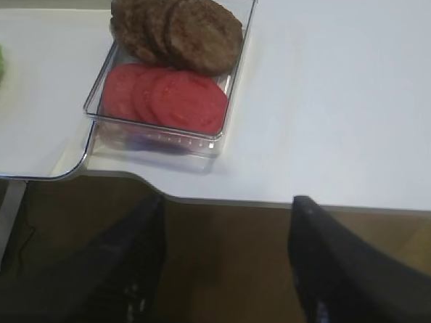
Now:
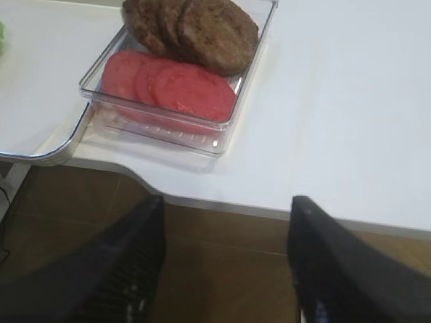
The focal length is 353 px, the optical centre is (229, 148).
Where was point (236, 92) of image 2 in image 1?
[226, 93]
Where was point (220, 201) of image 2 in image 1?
[220, 198]
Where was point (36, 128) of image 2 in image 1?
[50, 145]
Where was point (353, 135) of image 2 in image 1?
[335, 123]
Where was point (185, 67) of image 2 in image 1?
[176, 75]
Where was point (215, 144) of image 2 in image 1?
[211, 146]
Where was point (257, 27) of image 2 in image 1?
[241, 24]
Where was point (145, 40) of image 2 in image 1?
[136, 53]
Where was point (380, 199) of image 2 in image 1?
[359, 183]
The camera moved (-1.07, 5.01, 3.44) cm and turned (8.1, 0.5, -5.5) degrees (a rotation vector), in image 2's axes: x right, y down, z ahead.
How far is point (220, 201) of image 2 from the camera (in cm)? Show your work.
Match in image 1: (220, 198)
Lens distortion: small
Without the rotation = (220, 198) rotated by (-8.1, -0.5, 5.5) degrees = (209, 249)
Disparity in y = 249 − 201 = 48 px
Pixels from centre = 249 − 148 = 101 px
Depth = (focal length × move down − pixels from centre × move ahead) ÷ disparity = (353 × 5.01 − 101 × 3.44) ÷ 48 = (1768.53 − 347.44) ÷ 48 = 1421.09 ÷ 48 = 29.6 cm
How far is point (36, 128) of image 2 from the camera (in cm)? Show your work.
Match in image 1: (50, 145)
Lens distortion: small
Without the rotation = (50, 145) rotated by (-8.1, -0.5, 5.5) degrees = (44, 178)
Disparity in y = 178 − 128 = 50 px
Pixels from centre = 178 − 148 = 30 px
Depth = (focal length × move down − pixels from centre × move ahead) ÷ disparity = (353 × 5.01 − 30 × 3.44) ÷ 50 = (1768.53 − 103.2) ÷ 50 = 1665.33 ÷ 50 = 33.3 cm
